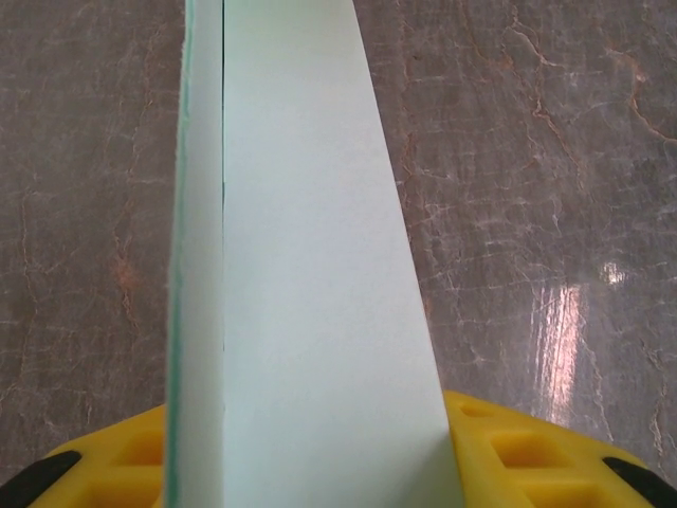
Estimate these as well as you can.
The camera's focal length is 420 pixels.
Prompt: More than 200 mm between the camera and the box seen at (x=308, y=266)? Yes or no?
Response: no

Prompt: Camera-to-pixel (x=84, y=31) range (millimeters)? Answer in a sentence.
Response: The distance between the lens and pixel (x=84, y=31) is 302 mm.

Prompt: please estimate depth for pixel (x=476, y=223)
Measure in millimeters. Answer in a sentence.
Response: The estimated depth of pixel (x=476, y=223) from the camera is 246 mm.

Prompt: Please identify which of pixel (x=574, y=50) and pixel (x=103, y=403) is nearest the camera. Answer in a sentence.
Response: From the camera's viewpoint, the closer of pixel (x=574, y=50) and pixel (x=103, y=403) is pixel (x=103, y=403).

